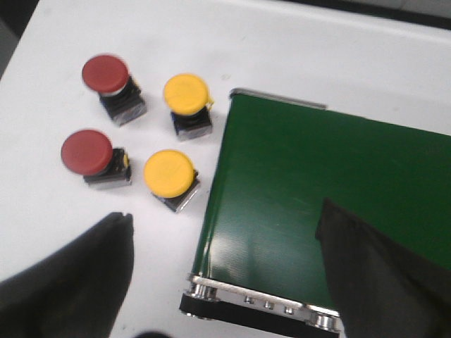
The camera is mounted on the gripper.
open gripper how much for the red button at pixel (87,151)? Use meters. Answer: 0.038
How wide is the yellow button at pixel (168,169) from the gripper's point of view? Use meters. Answer: 0.038
Give the depth of the yellow button at pixel (168,169) relative to the camera. Use meters. Answer: 0.265
